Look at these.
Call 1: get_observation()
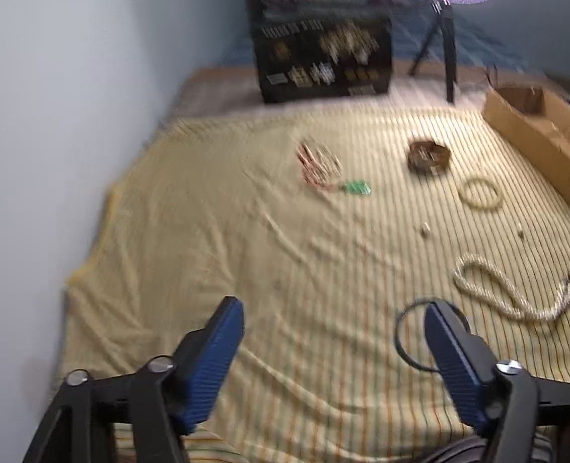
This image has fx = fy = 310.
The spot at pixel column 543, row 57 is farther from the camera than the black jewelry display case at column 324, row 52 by 33 inches.
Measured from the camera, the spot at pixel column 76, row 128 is 14 inches away.
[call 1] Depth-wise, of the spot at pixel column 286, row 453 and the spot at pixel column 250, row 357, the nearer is the spot at pixel column 286, row 453.
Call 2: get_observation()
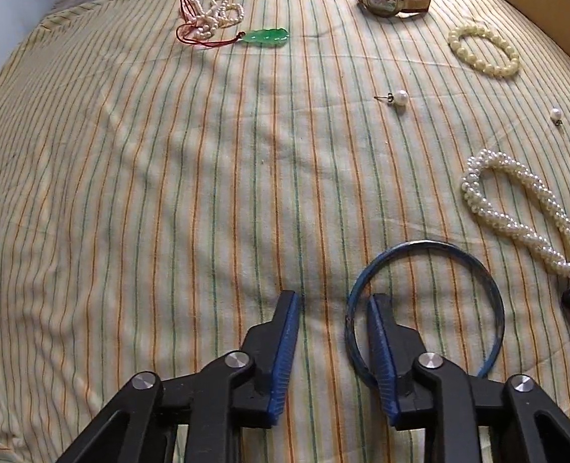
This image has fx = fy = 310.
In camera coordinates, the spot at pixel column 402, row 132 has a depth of 6 inches.
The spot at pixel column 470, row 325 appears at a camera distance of 4 inches.
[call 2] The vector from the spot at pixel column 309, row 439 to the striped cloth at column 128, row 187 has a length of 6 inches.
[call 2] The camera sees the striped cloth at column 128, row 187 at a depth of 6 inches.
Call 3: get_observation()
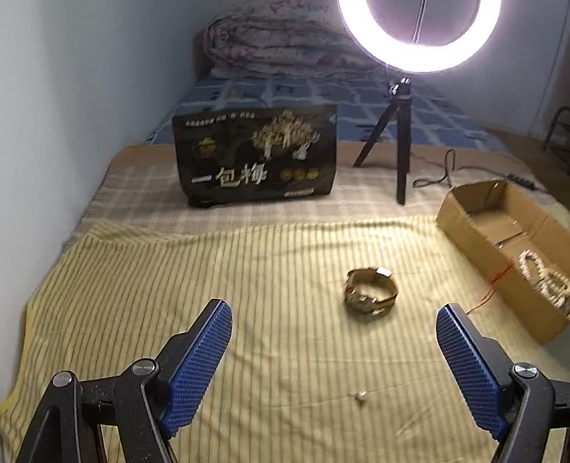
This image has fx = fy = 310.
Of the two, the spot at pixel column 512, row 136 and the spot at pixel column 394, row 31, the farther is the spot at pixel column 512, row 136.
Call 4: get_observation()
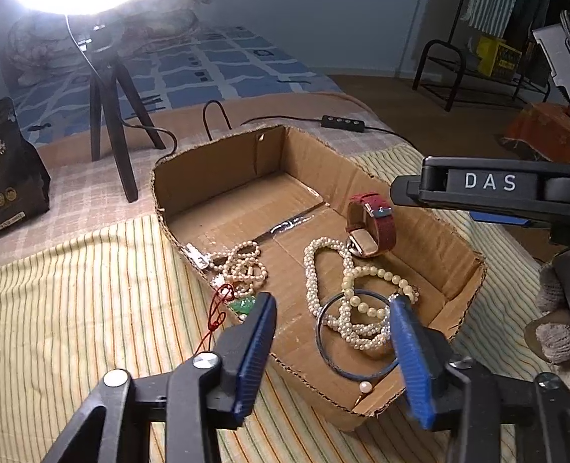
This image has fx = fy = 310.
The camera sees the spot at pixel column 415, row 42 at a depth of 69 inches.
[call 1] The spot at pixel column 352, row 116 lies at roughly 19 inches from the camera.
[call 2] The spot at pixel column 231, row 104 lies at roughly 6 inches from the camera.
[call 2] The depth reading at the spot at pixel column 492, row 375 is 4 inches.
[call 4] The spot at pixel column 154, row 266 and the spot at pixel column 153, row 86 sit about 22 inches from each other.
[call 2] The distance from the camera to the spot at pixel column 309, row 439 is 4 inches.
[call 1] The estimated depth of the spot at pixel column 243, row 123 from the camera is 19 inches.
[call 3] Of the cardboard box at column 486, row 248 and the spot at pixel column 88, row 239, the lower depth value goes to the cardboard box at column 486, row 248.
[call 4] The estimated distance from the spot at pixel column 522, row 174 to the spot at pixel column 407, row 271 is 8 inches.
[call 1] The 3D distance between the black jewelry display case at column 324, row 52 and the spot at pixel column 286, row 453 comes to 21 inches.
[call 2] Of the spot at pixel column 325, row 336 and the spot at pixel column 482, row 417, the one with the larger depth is the spot at pixel column 325, row 336.
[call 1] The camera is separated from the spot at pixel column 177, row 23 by 22 inches.
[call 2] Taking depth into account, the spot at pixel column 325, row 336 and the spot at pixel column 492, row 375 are 3 inches apart.
